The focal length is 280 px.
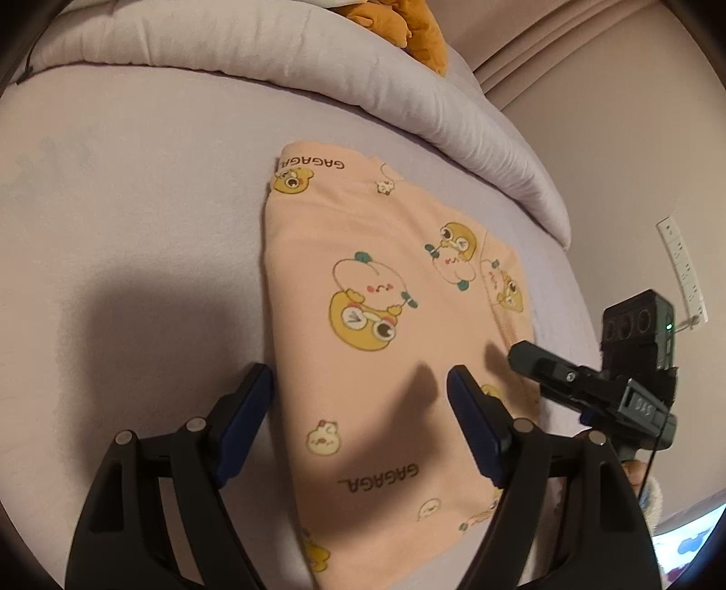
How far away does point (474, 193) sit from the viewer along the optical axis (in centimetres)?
31.9

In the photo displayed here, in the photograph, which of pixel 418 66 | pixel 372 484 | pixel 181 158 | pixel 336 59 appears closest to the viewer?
pixel 372 484

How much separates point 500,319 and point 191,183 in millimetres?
201

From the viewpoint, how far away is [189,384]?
0.086 metres

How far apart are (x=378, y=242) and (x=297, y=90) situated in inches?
7.16

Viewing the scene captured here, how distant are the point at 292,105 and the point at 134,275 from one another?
0.600ft

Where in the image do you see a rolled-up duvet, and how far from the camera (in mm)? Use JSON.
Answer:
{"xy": [318, 76], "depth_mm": 178}

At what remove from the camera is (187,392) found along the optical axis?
0.084 metres

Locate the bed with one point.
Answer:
[136,181]

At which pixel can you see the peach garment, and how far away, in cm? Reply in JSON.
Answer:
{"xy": [390, 327], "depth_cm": 12.5}

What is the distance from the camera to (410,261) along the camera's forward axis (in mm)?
150

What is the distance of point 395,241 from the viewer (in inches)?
5.87

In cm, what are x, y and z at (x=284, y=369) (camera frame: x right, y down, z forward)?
(-3.1, 2.7, 10.2)

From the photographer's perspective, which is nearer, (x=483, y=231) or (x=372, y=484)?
(x=372, y=484)

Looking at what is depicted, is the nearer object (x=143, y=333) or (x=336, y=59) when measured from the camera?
(x=143, y=333)

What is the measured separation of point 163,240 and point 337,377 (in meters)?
0.096

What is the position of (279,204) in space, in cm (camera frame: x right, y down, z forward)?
(-4.1, -4.6, 12.6)

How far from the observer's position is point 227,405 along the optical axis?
0.256 feet

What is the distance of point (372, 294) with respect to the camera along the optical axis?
0.127 m

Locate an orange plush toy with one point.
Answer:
(409,27)

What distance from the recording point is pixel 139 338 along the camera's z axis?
80 mm
